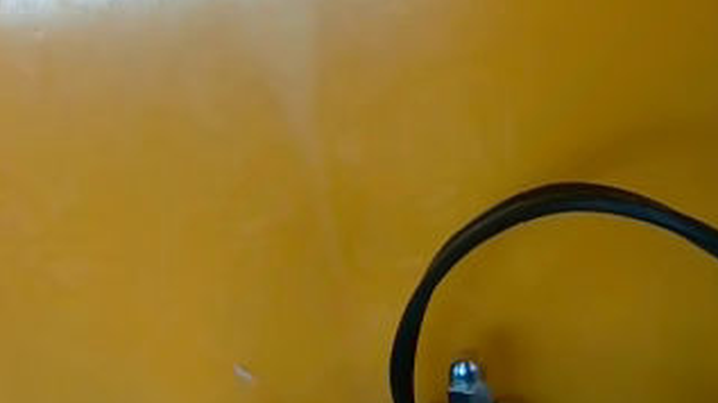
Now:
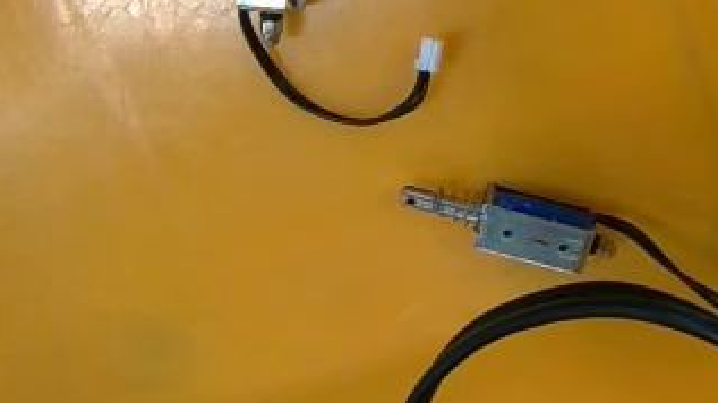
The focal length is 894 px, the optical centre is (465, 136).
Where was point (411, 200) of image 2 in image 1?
out of view
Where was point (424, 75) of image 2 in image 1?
out of view
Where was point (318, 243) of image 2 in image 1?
out of view
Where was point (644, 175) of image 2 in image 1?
out of view
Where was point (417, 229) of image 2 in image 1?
out of view
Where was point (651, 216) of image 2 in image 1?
out of view
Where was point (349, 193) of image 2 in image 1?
out of view
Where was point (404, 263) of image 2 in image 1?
out of view
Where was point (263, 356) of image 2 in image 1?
out of view
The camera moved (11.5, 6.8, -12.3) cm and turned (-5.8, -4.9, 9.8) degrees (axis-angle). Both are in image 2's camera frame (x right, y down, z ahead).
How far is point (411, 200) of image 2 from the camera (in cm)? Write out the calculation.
In image 1: out of view, so can't triangulate
Depth ≈ 24.2 cm
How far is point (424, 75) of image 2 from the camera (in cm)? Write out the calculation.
In image 1: out of view, so can't triangulate
Depth ≈ 22.6 cm
